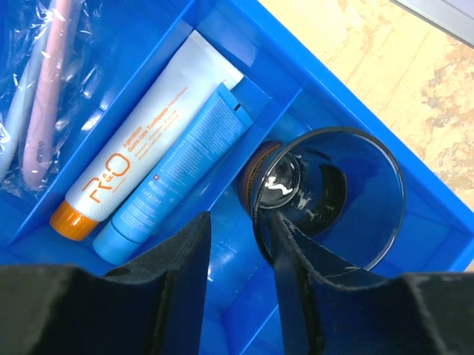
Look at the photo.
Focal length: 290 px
[request] What does the pale blue toothpaste tube @ column 221, row 122 measure across? In m, please.
[reply] 0.030 m
[request] How long would the pale blue toothpaste tube @ column 221, row 122 be if I held it up to a ruler? In m, please.
[reply] 0.148 m
[request] Next: the toothbrush @ column 38, row 147 or the white toothpaste tube @ column 198, row 68, which is closer to the camera?
[reply] the toothbrush
[request] I want to know how far the white toothpaste tube @ column 198, row 68 is from the toothbrush @ column 38, row 147. In m, please.
[reply] 0.118 m
[request] how far away is the pale blue toothpaste tube @ column 221, row 122 from the camera in this shot
In m, please.
[reply] 0.216 m
